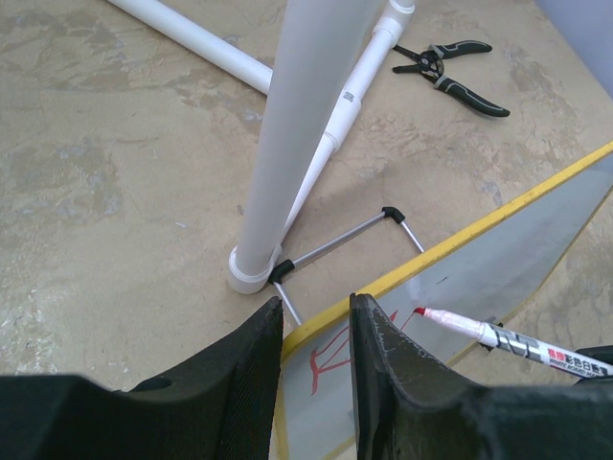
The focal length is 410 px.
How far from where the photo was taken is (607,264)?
1.565 ft

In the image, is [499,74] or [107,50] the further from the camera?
[499,74]

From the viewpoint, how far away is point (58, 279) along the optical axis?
32.5 cm

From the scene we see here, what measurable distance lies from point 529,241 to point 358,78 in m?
0.28

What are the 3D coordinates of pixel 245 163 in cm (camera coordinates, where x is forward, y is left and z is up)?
(40.3, 5.7, 6.4)

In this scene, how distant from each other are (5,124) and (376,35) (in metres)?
0.38

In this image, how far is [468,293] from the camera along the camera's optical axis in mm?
234

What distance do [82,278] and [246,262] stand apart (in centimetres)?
13.6

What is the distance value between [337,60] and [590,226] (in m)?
0.51

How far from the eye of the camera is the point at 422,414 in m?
0.04

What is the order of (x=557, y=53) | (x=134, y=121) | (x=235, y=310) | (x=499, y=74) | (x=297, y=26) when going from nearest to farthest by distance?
(x=297, y=26) < (x=235, y=310) < (x=134, y=121) < (x=499, y=74) < (x=557, y=53)

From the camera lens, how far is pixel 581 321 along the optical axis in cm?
43.4

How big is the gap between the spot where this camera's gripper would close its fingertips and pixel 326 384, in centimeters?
6.2

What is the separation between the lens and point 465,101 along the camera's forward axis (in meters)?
0.51

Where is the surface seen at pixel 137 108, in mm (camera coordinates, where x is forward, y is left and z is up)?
(397, 156, 112)

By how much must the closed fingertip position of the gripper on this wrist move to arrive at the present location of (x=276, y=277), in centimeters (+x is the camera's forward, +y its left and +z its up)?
(20.7, 3.1, -1.5)

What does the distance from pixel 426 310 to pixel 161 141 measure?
11.68 inches

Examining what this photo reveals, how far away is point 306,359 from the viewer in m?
0.16

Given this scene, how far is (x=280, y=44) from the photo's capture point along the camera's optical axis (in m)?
0.13

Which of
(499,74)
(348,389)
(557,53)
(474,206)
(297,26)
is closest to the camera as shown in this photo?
(297,26)

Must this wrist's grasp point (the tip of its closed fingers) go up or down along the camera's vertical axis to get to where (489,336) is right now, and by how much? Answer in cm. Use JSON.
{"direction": "down", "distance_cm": 2.2}

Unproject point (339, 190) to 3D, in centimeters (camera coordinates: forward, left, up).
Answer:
(41.8, -3.4, 4.0)

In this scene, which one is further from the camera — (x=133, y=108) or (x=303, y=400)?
(x=133, y=108)

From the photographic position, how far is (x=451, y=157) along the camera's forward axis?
475 millimetres

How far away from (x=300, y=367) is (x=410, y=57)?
47.4 centimetres

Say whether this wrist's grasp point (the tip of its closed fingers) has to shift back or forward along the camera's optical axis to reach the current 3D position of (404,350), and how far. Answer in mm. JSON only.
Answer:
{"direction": "back", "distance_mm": 55}
